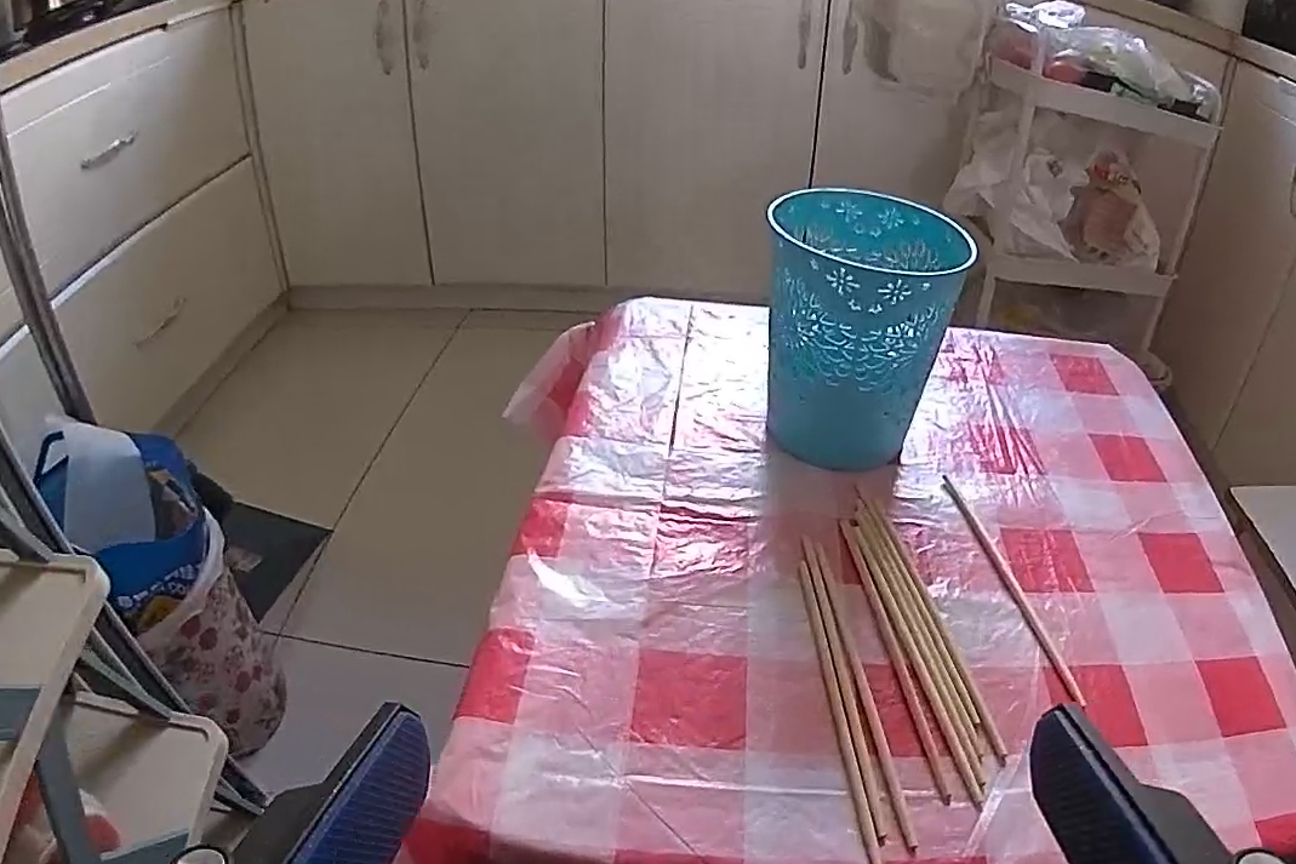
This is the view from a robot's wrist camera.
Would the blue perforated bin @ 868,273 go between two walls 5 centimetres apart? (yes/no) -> No.
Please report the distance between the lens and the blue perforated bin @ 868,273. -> 39.3 centimetres.
